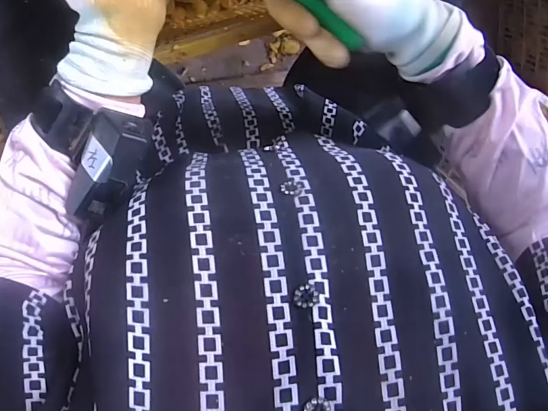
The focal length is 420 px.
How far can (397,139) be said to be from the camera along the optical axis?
0.942ft

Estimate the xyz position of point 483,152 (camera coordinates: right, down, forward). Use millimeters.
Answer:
(146, -30, 254)

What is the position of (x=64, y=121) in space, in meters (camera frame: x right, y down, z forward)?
(-0.124, -0.050, 0.221)

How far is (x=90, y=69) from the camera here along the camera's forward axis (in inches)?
8.64

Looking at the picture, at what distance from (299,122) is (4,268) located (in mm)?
254

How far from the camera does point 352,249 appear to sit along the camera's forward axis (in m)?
0.21

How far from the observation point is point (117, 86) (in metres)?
0.23

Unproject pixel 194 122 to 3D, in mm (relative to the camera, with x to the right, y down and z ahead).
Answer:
(-151, -159, 774)

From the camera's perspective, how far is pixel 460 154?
0.27 meters

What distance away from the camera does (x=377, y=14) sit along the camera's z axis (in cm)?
21.0

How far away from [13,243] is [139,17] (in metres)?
0.17

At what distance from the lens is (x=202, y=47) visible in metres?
0.46

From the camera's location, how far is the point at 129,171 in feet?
0.71

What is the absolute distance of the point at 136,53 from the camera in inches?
9.26
